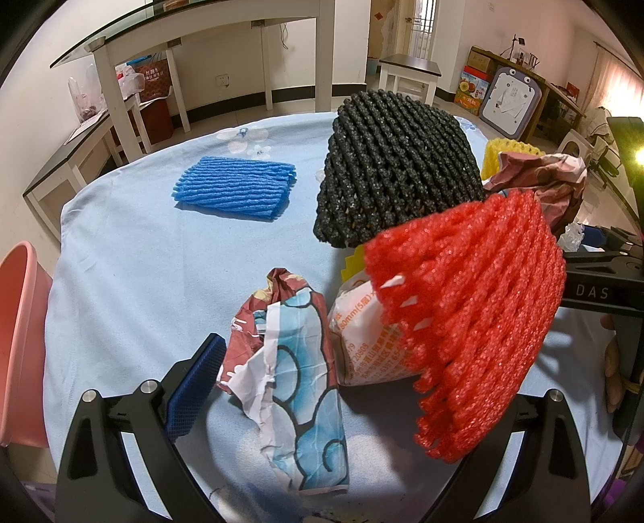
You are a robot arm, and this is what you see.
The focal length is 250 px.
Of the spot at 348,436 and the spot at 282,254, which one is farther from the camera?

The spot at 282,254, I'd say.

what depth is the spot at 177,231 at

Close to 0.158 meters.

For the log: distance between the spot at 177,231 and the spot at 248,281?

roughly 0.074 meters

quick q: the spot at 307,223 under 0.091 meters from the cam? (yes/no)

No

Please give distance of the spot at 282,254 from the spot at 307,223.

Around 0.029 meters.

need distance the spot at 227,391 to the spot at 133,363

Just about 0.065 meters.

